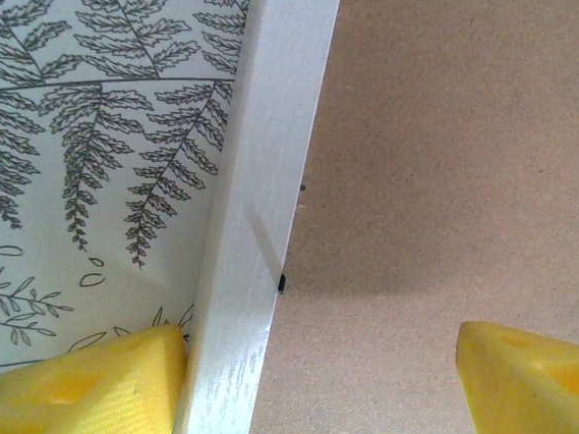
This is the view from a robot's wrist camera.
1. What advance is still needed to bring the fingertips level with the rail?
0.017 metres
2. What advance is still needed to bring the fingertips level with the board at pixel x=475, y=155?
0.039 metres
3. How big is the sideways gap from the hand to the board, and which way?
right by 0.044 metres
4. Checking alignment with the rail: does the arm go left or right?
left
5. how far is the board off the gripper line vertically in the hand cam
up by 0.032 metres
